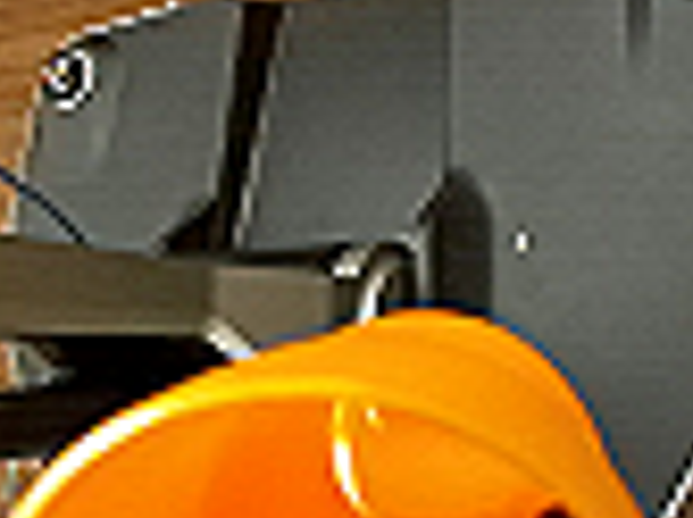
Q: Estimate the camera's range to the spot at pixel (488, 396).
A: 13.2 centimetres
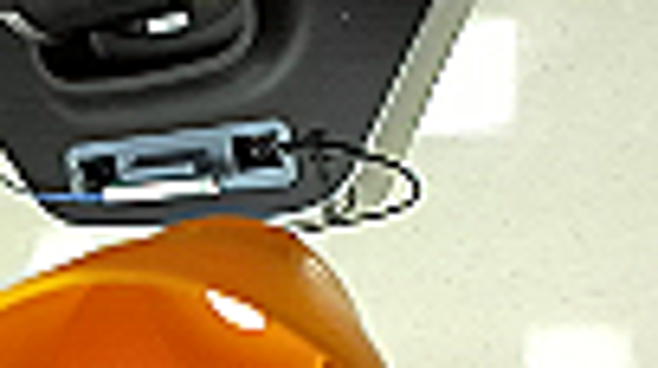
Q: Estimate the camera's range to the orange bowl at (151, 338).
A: 18.1 centimetres
